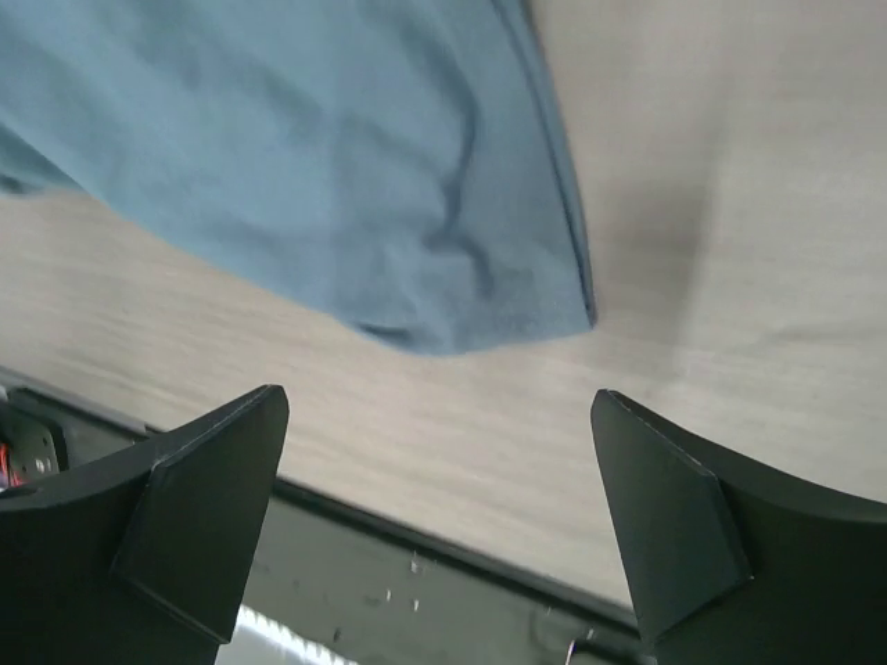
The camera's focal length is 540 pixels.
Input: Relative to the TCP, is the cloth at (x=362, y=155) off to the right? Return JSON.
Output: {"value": false}
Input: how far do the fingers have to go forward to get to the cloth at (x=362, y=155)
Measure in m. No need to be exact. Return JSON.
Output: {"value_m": 0.14}
